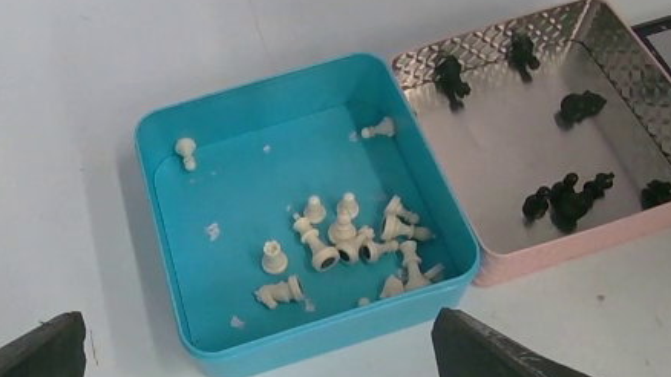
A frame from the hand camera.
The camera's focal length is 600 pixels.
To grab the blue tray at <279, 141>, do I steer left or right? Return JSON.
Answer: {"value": "right"}
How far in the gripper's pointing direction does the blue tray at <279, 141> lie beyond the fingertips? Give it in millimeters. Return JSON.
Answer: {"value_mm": 276}
